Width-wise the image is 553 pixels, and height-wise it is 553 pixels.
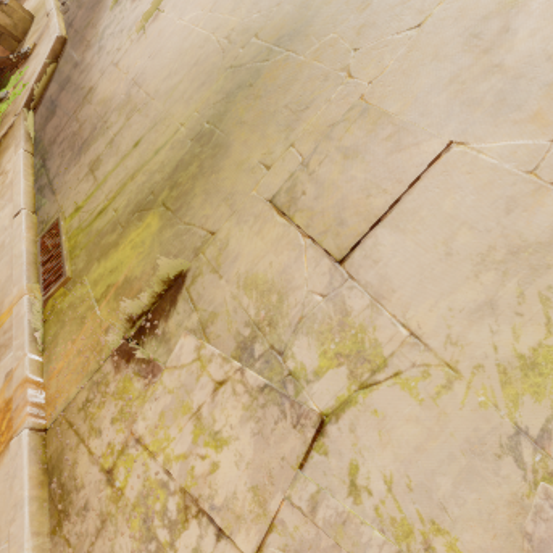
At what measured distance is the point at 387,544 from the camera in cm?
221

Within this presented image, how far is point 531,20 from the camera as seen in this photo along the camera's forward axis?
9.32 ft

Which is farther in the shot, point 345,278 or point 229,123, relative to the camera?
point 229,123

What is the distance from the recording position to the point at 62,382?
403 cm

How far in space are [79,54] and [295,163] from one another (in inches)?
224

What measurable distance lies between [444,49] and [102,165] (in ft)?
11.6

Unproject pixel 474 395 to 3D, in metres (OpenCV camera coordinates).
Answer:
(0.76, 0.47, 2.27)

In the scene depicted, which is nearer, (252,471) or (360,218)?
(252,471)

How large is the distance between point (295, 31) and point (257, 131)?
0.93 metres

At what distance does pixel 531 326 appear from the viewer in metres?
2.26

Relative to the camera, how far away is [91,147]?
5644 millimetres

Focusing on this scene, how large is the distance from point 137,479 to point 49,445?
1.13 meters

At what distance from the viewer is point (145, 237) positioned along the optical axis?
4.17 m

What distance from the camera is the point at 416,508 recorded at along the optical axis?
2.22 meters

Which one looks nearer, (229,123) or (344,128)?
(344,128)

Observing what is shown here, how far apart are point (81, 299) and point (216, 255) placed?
1595 mm

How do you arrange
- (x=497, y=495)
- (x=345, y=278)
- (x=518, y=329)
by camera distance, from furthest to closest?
(x=345, y=278) → (x=518, y=329) → (x=497, y=495)

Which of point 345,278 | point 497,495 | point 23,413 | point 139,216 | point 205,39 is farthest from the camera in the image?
point 205,39

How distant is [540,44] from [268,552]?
2.75m

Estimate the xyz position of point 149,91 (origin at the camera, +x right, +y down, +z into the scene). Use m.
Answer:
(-1.38, -2.00, 5.29)

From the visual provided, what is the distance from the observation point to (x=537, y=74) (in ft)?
8.84

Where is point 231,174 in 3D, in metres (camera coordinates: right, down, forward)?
(-0.36, -0.77, 3.82)

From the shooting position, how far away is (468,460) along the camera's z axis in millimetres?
2190
